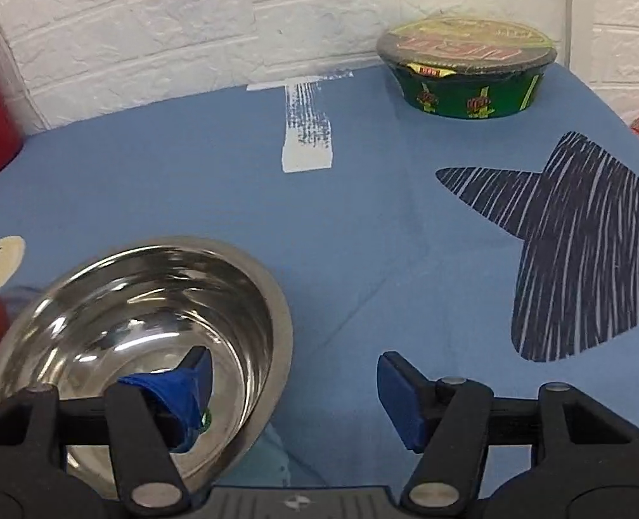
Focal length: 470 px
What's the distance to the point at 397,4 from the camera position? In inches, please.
16.9 in.
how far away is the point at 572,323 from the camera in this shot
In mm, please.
203 mm.
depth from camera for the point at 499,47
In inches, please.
13.6 in.
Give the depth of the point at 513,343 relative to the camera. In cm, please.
20.2 cm.
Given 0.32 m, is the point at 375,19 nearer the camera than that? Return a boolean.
False
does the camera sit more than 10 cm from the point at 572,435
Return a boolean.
False
